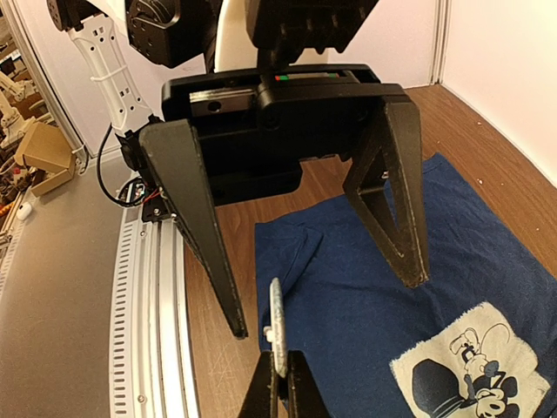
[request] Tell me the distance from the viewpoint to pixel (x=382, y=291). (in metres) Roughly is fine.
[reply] Maybe 0.35 metres.
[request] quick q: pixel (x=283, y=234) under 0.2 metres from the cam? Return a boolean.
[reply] false
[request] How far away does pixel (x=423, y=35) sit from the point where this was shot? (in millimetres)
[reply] Estimated at 649 millimetres.
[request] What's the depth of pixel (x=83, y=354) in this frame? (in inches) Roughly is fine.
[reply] It's roughly 13 inches from the lens.
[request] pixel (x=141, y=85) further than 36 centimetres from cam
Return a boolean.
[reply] true
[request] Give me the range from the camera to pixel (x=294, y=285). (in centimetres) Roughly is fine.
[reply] About 37 centimetres from the camera.
